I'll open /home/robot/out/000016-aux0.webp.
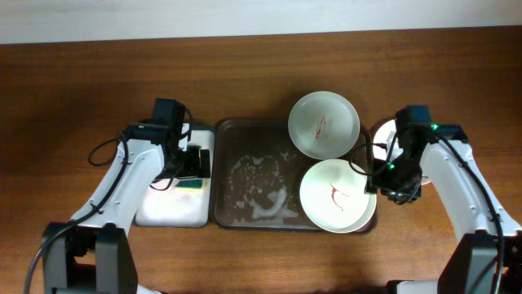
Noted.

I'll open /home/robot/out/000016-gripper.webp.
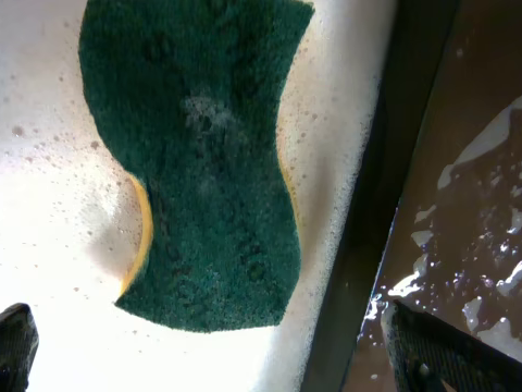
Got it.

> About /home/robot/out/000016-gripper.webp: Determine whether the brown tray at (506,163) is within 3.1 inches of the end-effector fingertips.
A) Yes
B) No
B
